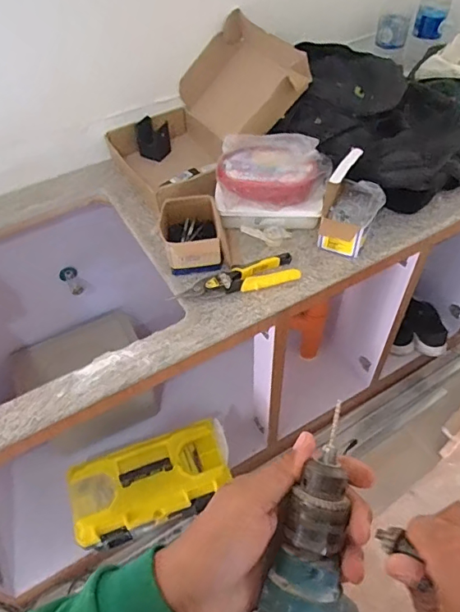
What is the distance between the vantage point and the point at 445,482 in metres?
0.852

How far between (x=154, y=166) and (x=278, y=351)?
51.3cm

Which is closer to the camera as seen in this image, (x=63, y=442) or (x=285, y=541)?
(x=285, y=541)

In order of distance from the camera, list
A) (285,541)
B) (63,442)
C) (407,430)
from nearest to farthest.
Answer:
(285,541), (63,442), (407,430)

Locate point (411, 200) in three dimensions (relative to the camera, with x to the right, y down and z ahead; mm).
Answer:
(350, -204, 926)

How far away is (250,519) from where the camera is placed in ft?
1.020

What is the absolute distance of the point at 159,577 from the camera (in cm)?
31.0

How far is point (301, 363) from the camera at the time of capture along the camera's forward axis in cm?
165.2

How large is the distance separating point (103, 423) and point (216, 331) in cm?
80.1

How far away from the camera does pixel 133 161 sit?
109.0cm

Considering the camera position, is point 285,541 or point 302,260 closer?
point 285,541

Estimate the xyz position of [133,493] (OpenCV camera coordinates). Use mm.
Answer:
(-236, 459, 1172)

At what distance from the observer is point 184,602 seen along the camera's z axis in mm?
308

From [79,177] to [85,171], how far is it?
0.068 feet

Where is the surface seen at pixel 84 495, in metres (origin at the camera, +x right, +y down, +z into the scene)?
(-0.359, 0.468, 1.180)

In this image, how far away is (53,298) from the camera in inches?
49.14

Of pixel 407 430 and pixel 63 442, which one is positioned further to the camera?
pixel 407 430

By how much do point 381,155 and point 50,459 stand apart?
3.946 ft

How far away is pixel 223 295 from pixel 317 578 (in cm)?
57.4

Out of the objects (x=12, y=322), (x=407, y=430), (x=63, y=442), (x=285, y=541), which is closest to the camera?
(x=285, y=541)

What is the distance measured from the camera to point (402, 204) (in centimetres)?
93.0

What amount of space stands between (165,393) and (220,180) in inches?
32.26

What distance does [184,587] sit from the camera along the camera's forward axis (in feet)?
1.008
